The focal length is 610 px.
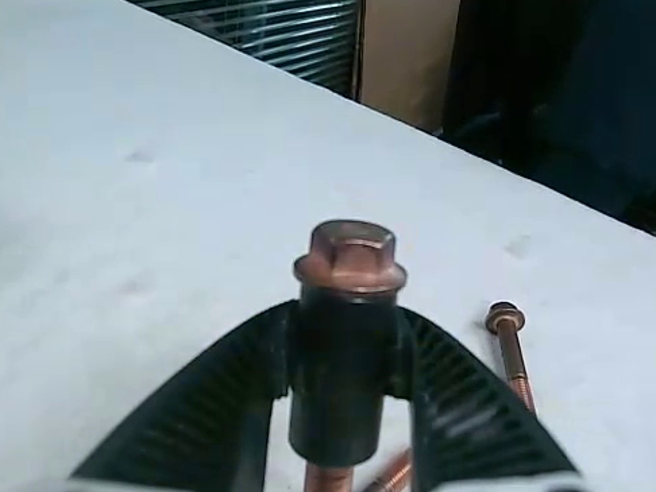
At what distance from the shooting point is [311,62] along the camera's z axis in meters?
1.276

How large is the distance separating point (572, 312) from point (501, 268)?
0.048 metres

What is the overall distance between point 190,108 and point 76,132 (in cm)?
9.1

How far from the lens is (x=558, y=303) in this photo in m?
0.342

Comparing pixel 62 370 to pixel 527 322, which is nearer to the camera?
pixel 62 370

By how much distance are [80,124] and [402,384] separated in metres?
0.381

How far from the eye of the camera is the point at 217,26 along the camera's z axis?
1.070 metres

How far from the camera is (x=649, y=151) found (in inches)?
17.96

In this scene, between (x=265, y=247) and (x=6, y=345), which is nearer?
(x=6, y=345)

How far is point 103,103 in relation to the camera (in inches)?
18.27

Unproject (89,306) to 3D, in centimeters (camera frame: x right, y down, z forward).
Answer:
(-11.1, 2.8, 29.5)

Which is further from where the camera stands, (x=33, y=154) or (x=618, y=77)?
(x=618, y=77)

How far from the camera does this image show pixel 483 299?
33.6 cm

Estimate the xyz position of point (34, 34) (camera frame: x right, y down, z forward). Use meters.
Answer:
(-0.260, -0.189, 0.553)

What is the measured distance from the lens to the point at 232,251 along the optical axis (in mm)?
342

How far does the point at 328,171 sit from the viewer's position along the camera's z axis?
43.1 centimetres

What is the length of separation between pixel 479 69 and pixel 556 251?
1431 mm
